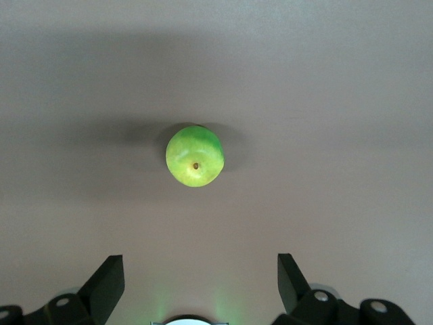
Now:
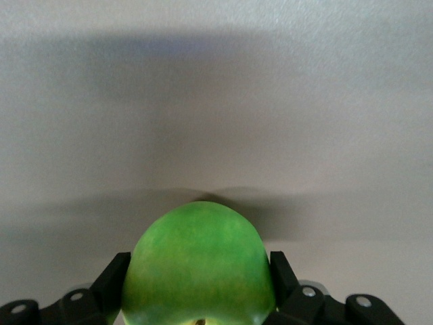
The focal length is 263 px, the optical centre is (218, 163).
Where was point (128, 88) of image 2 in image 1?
[172, 79]
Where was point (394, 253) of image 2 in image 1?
[281, 158]
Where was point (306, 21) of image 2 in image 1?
[240, 59]
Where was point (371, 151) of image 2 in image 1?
[267, 110]
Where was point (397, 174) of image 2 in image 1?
[278, 120]
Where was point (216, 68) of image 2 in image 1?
[207, 73]
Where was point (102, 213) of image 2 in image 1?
[152, 134]
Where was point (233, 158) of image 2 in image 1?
[212, 110]
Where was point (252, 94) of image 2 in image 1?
[220, 84]
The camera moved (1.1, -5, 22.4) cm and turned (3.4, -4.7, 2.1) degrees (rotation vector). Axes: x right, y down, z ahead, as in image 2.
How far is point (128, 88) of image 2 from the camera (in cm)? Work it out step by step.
Match in image 1: (172, 79)
Lens distortion: small
With the camera's turn undone = (172, 79) rotated by (-3.4, 4.7, -2.1) degrees = (192, 98)
Parallax in x = 192 − 128 = 64 px
Pixels from centre = 192 − 218 = -26 px
Depth = (focal length × move right − pixels from centre × move ahead) / parallax = (263 × 1.1 − (-26) × 22.4) / 64 = (289.3 − (-582.4)) / 64 = 871.7 / 64 = 13.6 cm
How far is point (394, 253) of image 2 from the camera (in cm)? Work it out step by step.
Match in image 1: (281, 158)
Lens distortion: small
With the camera's turn undone = (281, 158) rotated by (-3.4, 4.7, -2.1) degrees = (304, 171)
Parallax in x = 304 − 394 = -90 px
Pixels from centre = 304 − 218 = 86 px
Depth = (focal length × move right − pixels from centre × move ahead) / parallax = (263 × 1.1 − 86 × 22.4) / (-90) = (289.3 − 1926.4) / (-90) = -1637.1 / (-90) = 18.2 cm
